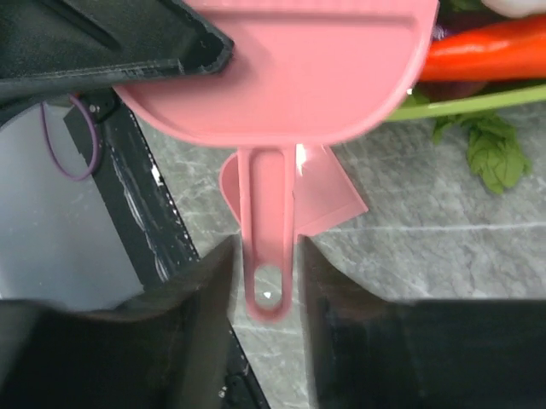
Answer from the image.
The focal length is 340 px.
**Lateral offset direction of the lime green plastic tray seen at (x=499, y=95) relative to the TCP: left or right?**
right

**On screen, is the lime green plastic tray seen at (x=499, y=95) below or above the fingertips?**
above

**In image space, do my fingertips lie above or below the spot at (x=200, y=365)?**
above

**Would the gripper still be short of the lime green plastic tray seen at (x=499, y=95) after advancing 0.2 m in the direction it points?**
no

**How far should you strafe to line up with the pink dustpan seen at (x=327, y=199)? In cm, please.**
right by 5.7 cm

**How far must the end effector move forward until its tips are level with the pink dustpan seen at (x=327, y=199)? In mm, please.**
163 mm

